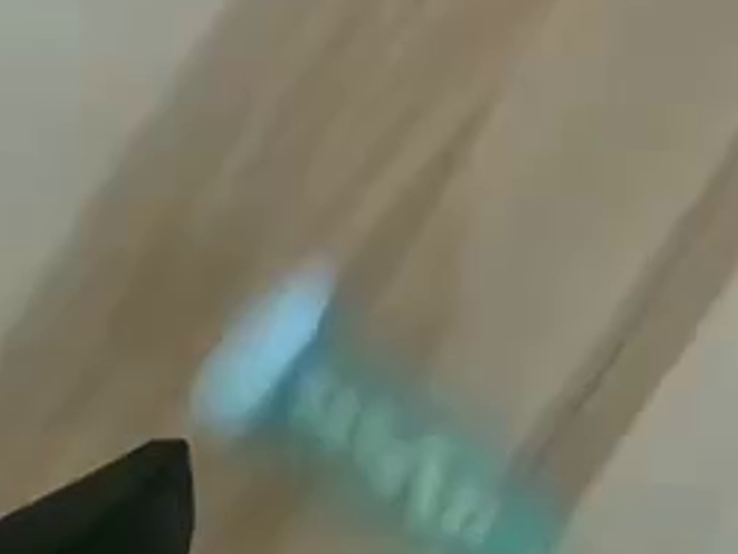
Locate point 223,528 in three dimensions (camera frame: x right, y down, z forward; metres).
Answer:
(-0.025, 0.044, 0.168)

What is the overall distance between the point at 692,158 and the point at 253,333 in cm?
9.1

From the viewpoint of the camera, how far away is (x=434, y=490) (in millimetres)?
175

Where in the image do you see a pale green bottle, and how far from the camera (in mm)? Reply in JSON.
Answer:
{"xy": [374, 436], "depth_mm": 172}

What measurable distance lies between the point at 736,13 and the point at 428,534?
11.7 cm

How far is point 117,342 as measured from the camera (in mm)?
163

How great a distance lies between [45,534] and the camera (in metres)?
0.080

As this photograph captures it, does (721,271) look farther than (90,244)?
Yes

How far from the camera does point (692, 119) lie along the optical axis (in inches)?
7.28

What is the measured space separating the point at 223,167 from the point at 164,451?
7.4 centimetres

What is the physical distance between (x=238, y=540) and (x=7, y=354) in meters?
0.050

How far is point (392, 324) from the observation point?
173 mm

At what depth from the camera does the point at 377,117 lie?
17.2 centimetres

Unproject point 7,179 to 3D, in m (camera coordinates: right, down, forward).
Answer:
(-0.058, -0.016, 0.159)

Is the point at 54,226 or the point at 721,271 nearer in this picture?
the point at 54,226

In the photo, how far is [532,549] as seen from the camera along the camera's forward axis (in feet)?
0.590

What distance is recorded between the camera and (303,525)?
171mm
